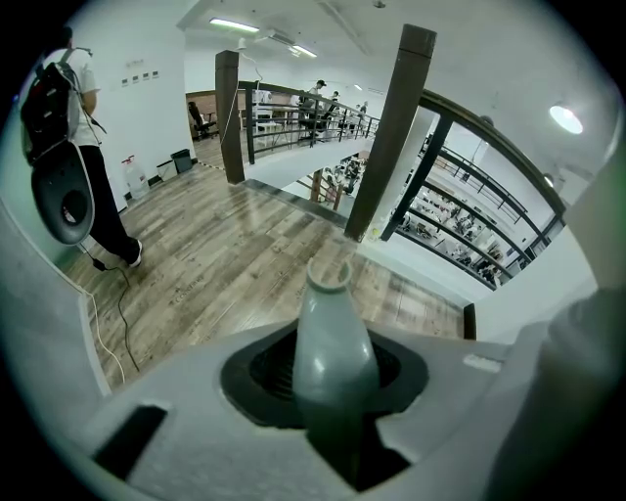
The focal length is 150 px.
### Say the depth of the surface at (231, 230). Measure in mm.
1069 millimetres

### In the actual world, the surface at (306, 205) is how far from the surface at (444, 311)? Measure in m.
1.482 metres

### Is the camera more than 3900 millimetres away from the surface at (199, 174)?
Nope

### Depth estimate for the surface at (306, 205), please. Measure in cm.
141.2 centimetres

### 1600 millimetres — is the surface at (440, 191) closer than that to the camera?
Yep

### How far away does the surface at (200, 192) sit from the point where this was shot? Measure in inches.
54.4 inches

